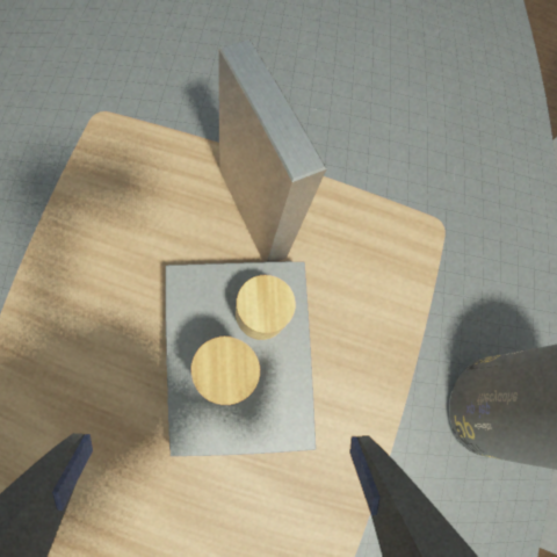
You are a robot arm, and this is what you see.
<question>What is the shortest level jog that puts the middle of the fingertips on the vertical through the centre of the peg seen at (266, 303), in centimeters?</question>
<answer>6.3 centimeters</answer>
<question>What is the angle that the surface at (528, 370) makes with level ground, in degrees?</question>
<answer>90°</answer>
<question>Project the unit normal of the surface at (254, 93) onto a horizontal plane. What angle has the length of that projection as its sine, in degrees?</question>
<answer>1°</answer>
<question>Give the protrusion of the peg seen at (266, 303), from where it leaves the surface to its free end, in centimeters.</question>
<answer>3.2 centimeters</answer>
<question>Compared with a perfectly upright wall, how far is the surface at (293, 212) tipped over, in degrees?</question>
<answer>0°</answer>
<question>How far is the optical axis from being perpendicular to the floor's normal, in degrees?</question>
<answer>75°</answer>
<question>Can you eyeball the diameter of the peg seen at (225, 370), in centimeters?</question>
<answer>2.8 centimeters</answer>
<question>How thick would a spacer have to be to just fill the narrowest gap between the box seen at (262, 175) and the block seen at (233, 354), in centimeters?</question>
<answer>0.5 centimeters</answer>
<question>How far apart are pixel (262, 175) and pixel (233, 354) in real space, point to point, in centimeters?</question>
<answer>8.0 centimeters</answer>
